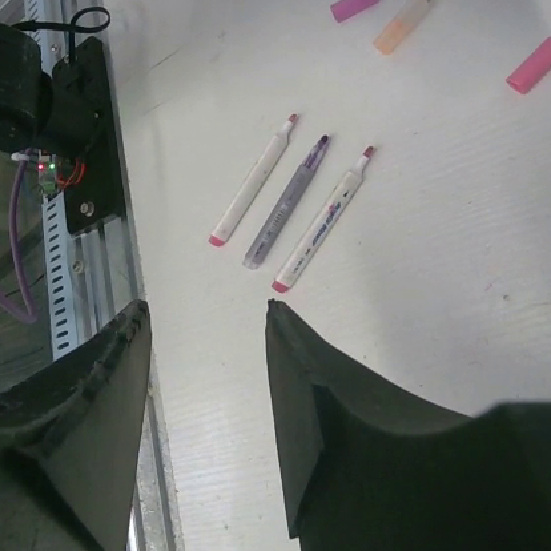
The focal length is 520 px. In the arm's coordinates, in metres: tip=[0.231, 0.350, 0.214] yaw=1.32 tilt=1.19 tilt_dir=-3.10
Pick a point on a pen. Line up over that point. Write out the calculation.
Pen: at (308, 169)
Where the gripper would land: (401, 338)
Gap right in the picture: about -0.052 m
Gap up in the picture: about 0.113 m
Picture right, in the arm's axes = (cos(yaw), sin(yaw)) = (cos(1.32), sin(1.32)) = (0.248, 0.969)
Picture up, in the arm's axes = (-sin(yaw), cos(yaw)) = (-0.969, 0.248)
Move = gap right * picture right + gap up * picture up = -0.052 * (0.248, 0.969) + 0.113 * (-0.969, 0.248) = (-0.122, -0.022) m
New position = tip + move = (0.231, 0.350) + (-0.122, -0.022) = (0.109, 0.328) m
Distance to move = sqrt((-0.122)^2 + (-0.022)^2) = 0.124 m
Lined up to begin with (within 0.02 m)? 0.124 >= 0.02, so no
